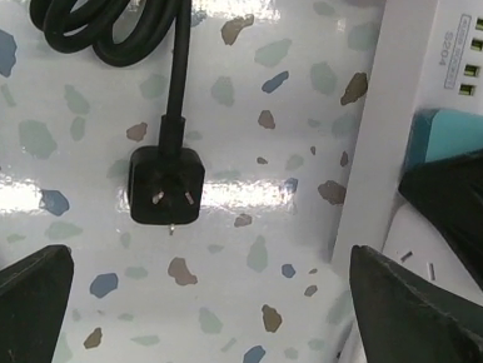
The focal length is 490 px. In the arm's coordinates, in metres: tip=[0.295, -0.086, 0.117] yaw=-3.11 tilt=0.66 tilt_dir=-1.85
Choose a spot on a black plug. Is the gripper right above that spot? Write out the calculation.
Black plug: at (168, 170)
Where the gripper would land: (173, 188)
Error right in the image ≈ -0.003 m
Error up in the image ≈ 0.008 m
Image right, in the arm's axes = (cos(yaw), sin(yaw)) = (cos(-3.11), sin(-3.11)) = (-1.000, -0.032)
Image up, in the arm's axes = (-sin(yaw), cos(yaw)) = (0.032, -1.000)
Move = error right * image right + error up * image up = -0.003 * (-1.000, -0.032) + 0.008 * (0.032, -1.000) = (0.003, -0.008) m
Target = tip + move = (0.295, -0.086) + (0.003, -0.008) = (0.298, -0.094) m
Distance to move = sqrt(0.003^2 + (-0.008)^2) = 0.009 m
Lined up (within 0.02 m)? 0.009 < 0.02, so yes
